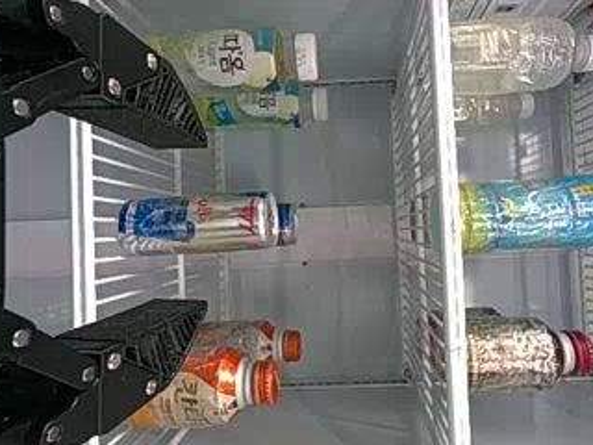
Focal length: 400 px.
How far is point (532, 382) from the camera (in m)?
0.34
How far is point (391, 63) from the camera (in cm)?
56.2
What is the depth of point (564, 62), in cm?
33.5
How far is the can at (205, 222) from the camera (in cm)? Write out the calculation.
Actual span ≈ 13.6 cm
Opposite edges: (118, 227), (276, 219)
Span in pixels = √((276 − 118)² + (227 − 219)²) = 158 px
Depth = focal length × actual span ÷ span in pixels = 400 × 13.6 ÷ 158 = 34.4 cm
